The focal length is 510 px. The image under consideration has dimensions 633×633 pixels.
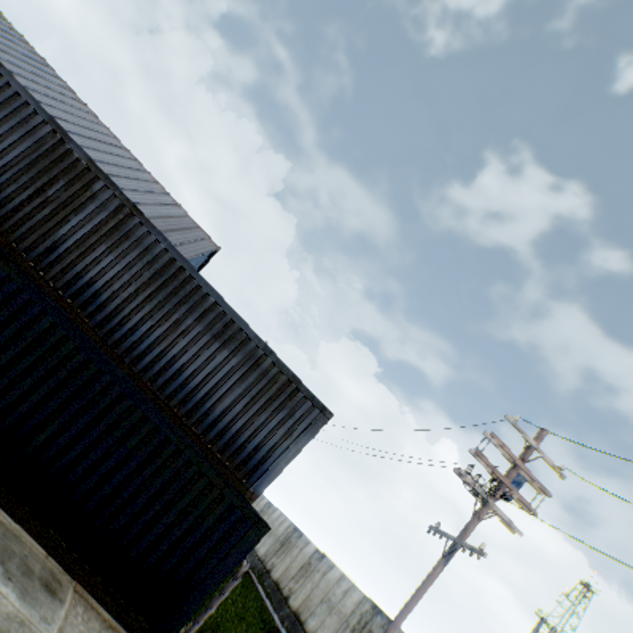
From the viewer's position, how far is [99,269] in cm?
1161

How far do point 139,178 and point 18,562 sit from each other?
4064 centimetres

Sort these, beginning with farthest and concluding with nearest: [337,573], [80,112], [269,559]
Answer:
[80,112] > [269,559] > [337,573]

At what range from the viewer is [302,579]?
25307 mm

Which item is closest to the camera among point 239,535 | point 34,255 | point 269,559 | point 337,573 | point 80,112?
point 239,535

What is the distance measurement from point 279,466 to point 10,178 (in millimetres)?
9380

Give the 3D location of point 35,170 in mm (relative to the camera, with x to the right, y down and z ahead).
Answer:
(-6703, -3451, 11406)

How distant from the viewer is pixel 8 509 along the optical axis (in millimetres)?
8257

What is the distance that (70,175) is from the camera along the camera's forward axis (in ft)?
38.2

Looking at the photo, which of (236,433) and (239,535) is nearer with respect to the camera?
(239,535)

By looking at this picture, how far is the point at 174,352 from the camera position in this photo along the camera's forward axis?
471 inches

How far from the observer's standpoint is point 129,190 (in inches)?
1521

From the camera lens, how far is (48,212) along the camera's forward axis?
37.4 feet

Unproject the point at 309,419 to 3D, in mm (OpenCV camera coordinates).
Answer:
(-280, 2593, 12876)

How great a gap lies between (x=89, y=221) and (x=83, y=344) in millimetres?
4031

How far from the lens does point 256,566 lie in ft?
97.8

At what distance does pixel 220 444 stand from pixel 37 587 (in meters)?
5.32

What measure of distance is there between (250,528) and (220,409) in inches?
131

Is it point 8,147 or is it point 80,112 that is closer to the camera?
point 8,147

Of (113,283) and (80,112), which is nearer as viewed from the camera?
(113,283)

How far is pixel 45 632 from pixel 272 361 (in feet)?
24.5

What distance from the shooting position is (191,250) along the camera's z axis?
1604 inches

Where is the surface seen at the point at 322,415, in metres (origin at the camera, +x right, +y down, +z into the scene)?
(0.04, 2.52, 12.94)
